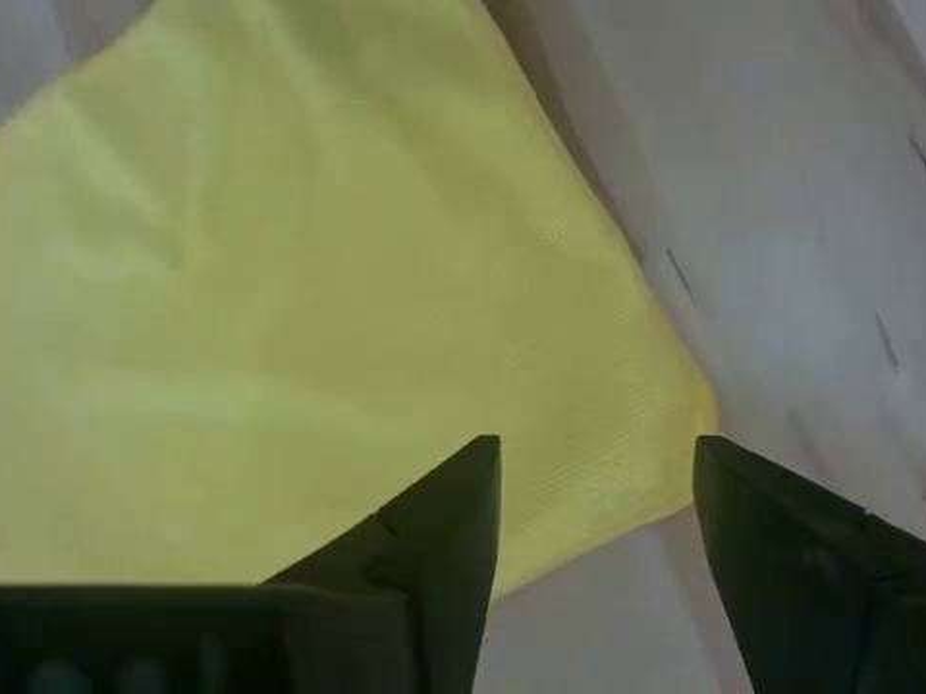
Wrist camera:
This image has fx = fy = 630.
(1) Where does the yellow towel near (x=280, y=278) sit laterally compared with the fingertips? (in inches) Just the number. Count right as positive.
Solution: -4.4
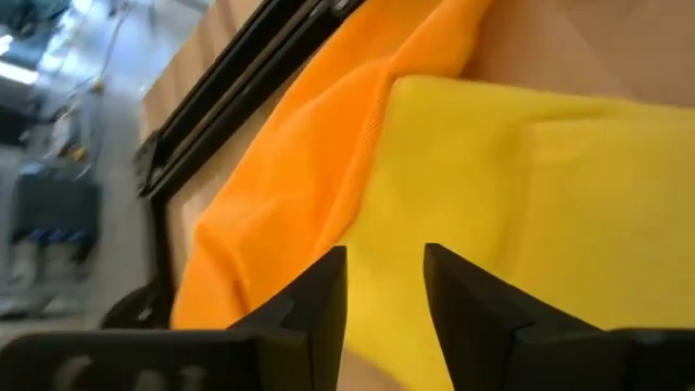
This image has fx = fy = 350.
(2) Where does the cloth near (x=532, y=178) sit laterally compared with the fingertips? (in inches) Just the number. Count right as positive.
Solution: +3.0
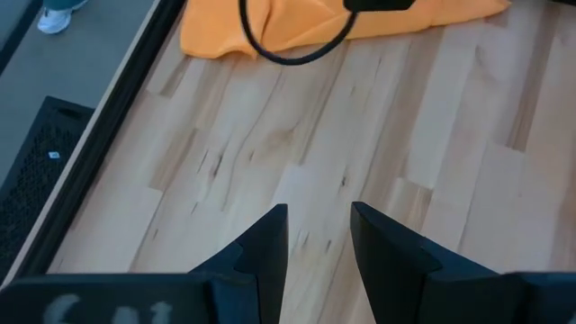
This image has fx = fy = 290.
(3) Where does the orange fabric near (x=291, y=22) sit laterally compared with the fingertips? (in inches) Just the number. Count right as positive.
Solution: -0.4
